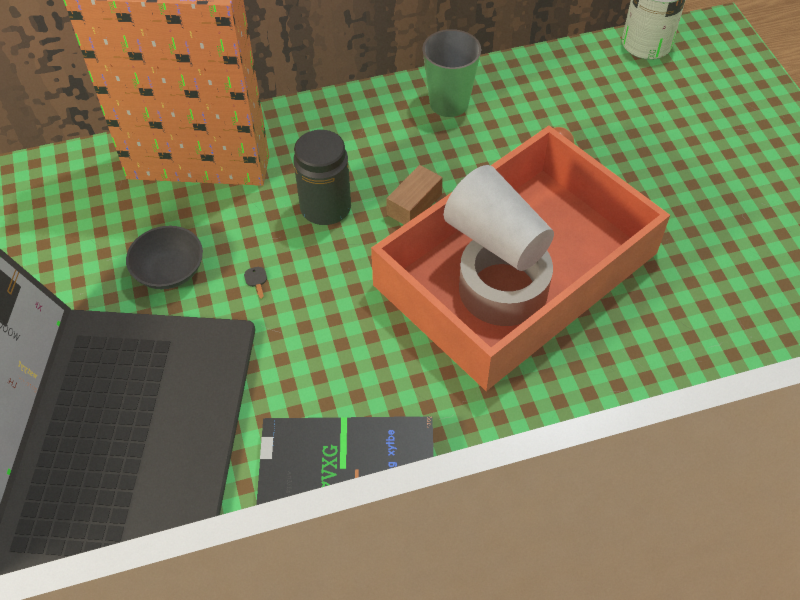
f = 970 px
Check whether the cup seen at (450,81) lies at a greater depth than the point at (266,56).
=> no
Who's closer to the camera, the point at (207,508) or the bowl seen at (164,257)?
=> point at (207,508)
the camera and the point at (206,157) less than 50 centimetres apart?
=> no
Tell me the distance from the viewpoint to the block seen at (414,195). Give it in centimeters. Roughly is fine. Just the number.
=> 124
